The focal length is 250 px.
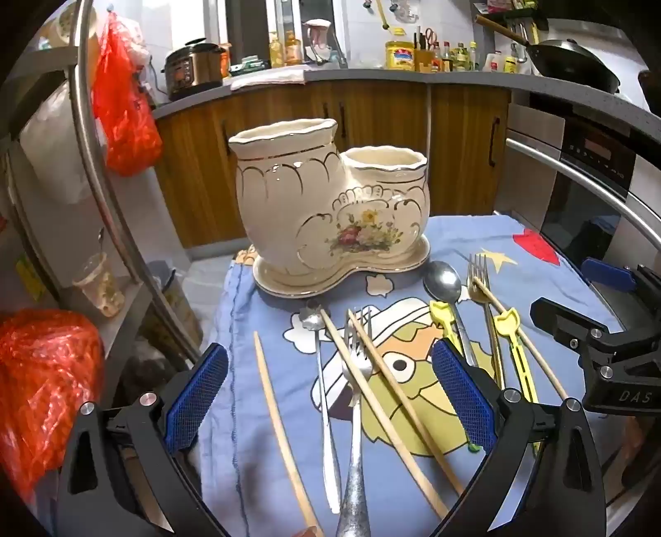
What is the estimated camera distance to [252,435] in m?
0.142

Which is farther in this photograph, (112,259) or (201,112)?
(201,112)

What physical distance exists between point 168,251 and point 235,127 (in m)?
0.614

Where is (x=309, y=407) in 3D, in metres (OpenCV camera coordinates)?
(-0.015, 0.094, 0.161)

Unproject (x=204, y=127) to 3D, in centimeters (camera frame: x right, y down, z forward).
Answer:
(-50.1, -57.6, 79.5)

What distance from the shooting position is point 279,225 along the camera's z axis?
0.587ft

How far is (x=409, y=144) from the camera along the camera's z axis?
952 mm

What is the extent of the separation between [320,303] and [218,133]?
3.077ft

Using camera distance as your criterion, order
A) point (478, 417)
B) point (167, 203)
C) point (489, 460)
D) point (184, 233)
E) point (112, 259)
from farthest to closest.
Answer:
point (184, 233) > point (167, 203) > point (112, 259) > point (478, 417) > point (489, 460)

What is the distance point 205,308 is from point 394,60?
1.524 metres

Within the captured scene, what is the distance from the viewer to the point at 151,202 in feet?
2.794

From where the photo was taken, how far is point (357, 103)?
82.7cm

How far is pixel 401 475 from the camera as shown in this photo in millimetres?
117

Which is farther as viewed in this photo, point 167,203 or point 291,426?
point 167,203

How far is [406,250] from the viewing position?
0.234 meters

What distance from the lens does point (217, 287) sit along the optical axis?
1.046 meters

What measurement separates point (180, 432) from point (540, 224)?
70.8 cm
